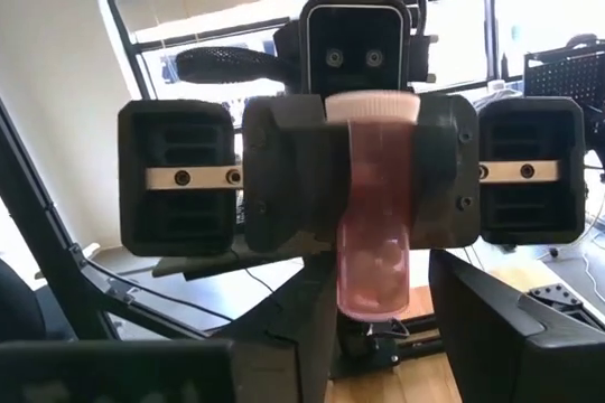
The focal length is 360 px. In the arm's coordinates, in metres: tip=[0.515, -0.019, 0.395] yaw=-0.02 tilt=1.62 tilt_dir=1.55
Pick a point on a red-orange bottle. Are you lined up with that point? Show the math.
Red-orange bottle: at (372, 252)
Where the gripper would land if lowered straight down: (394, 294)
Gap right in the image ≈ -0.005 m
Gap up in the image ≈ 0.008 m
Image right, in the arm's axes = (cos(yaw), sin(yaw)) = (cos(-0.02), sin(-0.02)) = (1.000, -0.020)
Image up, in the arm's axes = (-sin(yaw), cos(yaw)) = (0.020, 1.000)
Move = gap right × image right + gap up × image up = -0.005 × (1.000, -0.020) + 0.008 × (0.020, 1.000) = (-0.005, 0.008) m
New position = tip + move = (0.515, -0.019) + (-0.005, 0.008) = (0.510, -0.011) m
Distance to move = √((-0.005)² + 0.008²) = 0.009 m
Lined up (within 0.02 m)? 0.009 < 0.02, so yes
